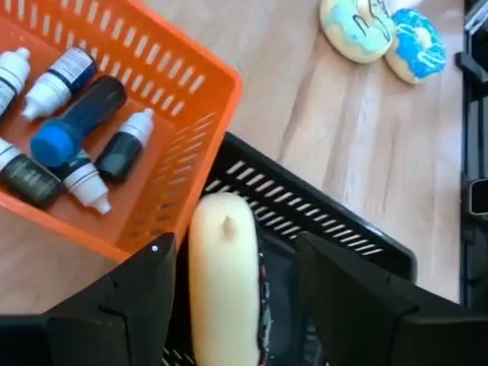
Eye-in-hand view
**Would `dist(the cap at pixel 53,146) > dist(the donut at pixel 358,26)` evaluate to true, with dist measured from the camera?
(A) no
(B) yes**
(A)

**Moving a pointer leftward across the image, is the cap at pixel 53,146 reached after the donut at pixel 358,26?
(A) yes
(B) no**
(A)

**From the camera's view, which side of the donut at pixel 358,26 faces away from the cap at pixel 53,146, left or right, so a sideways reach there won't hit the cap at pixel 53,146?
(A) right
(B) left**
(A)

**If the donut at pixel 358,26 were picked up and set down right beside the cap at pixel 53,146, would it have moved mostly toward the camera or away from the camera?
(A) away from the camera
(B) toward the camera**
(B)

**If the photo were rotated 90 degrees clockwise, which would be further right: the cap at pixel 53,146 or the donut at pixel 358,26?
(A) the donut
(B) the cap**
(A)

